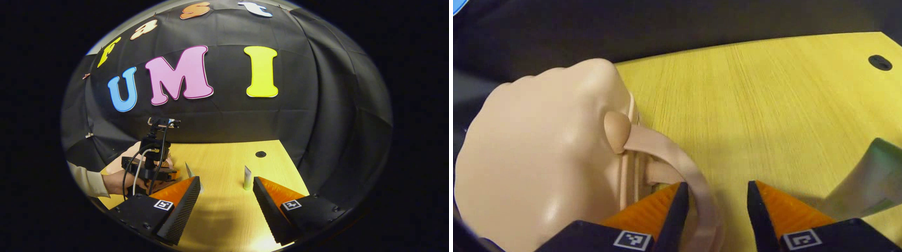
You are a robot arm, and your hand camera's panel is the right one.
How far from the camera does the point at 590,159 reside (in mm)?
132

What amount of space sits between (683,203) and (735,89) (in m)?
0.223

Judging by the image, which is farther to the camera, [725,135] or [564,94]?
[725,135]

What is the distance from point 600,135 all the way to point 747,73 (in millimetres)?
261

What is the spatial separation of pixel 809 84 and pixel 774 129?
11.5 centimetres

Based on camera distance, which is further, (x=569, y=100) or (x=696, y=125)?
(x=696, y=125)

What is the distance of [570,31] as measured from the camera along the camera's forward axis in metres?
0.316

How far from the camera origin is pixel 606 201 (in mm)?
130

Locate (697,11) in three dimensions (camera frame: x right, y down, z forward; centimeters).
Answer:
(2.6, -21.0, 29.1)

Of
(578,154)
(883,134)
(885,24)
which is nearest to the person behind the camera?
(578,154)

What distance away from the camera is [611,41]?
33.8 centimetres

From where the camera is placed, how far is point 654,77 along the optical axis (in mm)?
352

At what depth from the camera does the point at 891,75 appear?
0.720 ft

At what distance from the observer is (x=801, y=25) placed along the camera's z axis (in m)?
0.296

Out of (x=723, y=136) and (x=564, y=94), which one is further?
(x=723, y=136)

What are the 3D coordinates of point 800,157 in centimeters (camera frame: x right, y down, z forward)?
(13.5, 4.7, 20.4)

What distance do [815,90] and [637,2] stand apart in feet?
1.073

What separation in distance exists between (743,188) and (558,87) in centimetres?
20.8

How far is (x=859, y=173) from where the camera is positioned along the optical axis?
80 millimetres

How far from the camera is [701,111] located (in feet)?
0.928

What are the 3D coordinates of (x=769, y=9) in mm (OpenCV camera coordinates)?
(153, -224, 276)

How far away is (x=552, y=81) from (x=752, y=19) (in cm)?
32.7

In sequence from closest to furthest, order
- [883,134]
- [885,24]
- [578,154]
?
[578,154], [883,134], [885,24]
